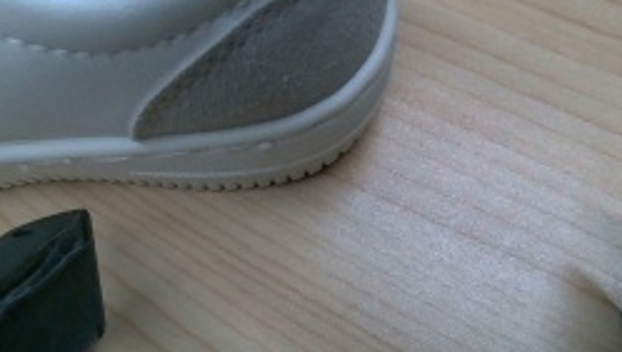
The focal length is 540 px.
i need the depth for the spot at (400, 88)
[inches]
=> I'd estimate 4.7 inches.
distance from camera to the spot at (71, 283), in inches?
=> The camera is 2.9 inches from the spot at (71, 283).
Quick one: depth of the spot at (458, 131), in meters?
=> Somewhere near 0.115 meters.
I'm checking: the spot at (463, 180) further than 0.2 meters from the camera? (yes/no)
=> No
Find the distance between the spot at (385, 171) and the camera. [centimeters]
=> The depth is 11.1 centimeters.
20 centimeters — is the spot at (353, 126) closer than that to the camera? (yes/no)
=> Yes
